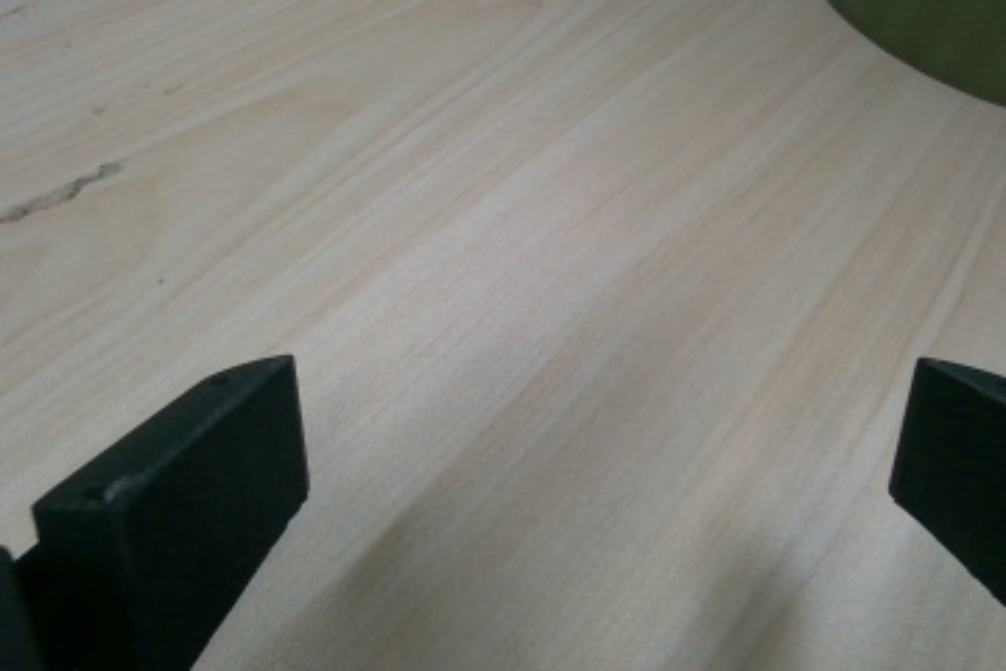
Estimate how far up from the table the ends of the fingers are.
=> The tips are 2.2 centimeters up.
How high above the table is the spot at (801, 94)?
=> It's 0.0 centimeters up.
